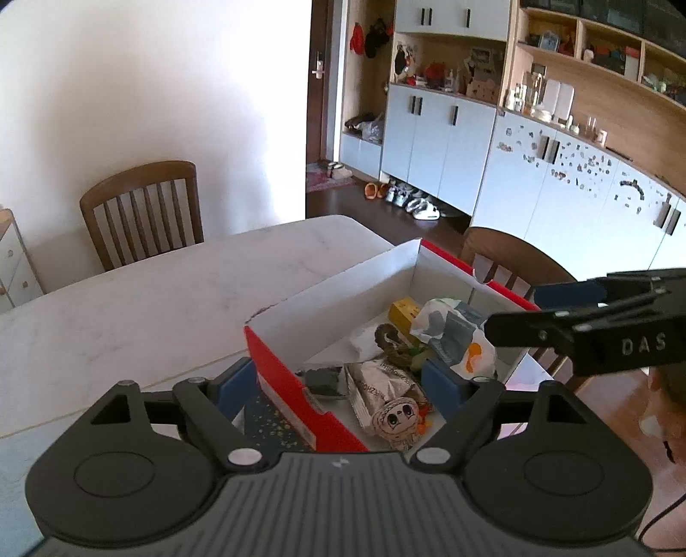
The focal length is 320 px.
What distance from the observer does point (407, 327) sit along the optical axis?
433 millimetres

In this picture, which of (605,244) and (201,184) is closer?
(201,184)

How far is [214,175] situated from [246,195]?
18.1 centimetres

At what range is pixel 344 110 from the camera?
283.5 centimetres

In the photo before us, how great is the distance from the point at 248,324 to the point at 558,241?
1953 millimetres

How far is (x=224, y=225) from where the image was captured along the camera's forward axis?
133.1cm

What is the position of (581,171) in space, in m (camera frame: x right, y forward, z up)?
(1.338, 1.320, 0.634)

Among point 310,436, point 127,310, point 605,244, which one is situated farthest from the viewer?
point 605,244

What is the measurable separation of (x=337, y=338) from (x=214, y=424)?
35.5 centimetres

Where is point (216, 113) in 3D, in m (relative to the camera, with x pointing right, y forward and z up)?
(-0.471, 1.030, 0.654)

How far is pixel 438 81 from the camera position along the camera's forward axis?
7.002ft

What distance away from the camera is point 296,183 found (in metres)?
1.430

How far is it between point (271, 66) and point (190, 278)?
99.5 cm

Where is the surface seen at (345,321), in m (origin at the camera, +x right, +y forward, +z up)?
(0.007, 0.417, -0.047)

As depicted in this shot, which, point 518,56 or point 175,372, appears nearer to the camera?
point 175,372

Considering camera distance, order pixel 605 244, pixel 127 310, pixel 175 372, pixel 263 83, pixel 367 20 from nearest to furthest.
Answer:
1. pixel 175 372
2. pixel 127 310
3. pixel 263 83
4. pixel 605 244
5. pixel 367 20

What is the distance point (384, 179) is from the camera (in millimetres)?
2743

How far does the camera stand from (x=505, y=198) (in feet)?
5.959

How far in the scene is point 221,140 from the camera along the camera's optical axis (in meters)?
1.108

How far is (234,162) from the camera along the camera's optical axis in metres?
1.197

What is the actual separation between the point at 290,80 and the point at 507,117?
132.7cm

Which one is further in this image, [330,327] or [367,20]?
[367,20]

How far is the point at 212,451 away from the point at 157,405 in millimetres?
35
